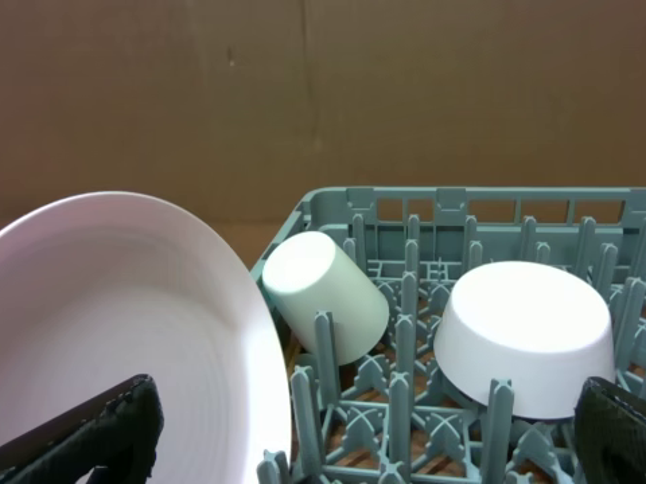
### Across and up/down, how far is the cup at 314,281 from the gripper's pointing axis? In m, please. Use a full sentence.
In the tool frame, pointing the fingers straight at the cup at 314,281 calls for a shift of 0.035 metres to the left and 0.073 metres down.

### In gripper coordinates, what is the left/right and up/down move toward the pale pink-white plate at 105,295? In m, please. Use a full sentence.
The alignment correction needed for the pale pink-white plate at 105,295 in the gripper's frame is 0.113 metres to the left and 0.028 metres down.

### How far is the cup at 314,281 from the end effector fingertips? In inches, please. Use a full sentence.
The gap between the jaw tips and the cup at 314,281 is about 7.7 inches.

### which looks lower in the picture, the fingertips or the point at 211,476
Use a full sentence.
In the picture, the point at 211,476 appears lower than the fingertips.

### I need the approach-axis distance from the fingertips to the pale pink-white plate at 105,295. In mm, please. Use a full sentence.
Along where the gripper points, the separation between its tips and the pale pink-white plate at 105,295 is 88 millimetres.

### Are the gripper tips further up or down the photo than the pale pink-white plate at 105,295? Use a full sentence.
The gripper tips are further down in the photo.

